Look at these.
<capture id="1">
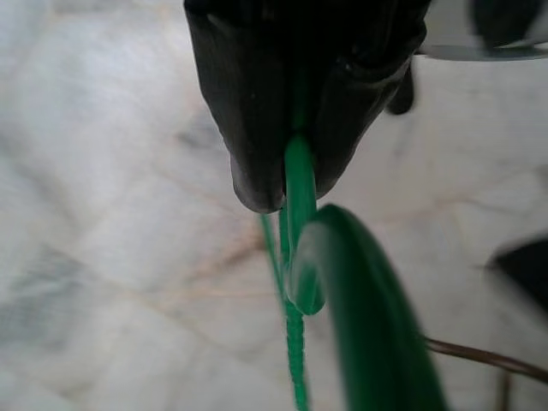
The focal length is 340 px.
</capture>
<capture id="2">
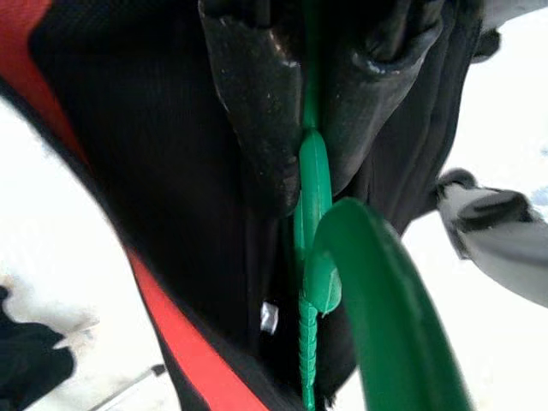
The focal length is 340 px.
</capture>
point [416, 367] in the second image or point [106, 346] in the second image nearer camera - Point [416, 367] in the second image
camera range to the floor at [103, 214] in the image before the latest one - 26 in
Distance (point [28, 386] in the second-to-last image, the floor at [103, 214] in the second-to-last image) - 19 in
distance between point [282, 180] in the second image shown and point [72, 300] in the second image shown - 44 in
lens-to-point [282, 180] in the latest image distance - 3 in
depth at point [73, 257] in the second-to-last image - 26 in
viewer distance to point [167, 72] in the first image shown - 24 in
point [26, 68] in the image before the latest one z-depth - 24 in
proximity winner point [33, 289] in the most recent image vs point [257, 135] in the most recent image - Point [257, 135] in the most recent image
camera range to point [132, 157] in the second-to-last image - 25 in
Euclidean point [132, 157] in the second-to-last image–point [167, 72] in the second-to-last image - 7 in
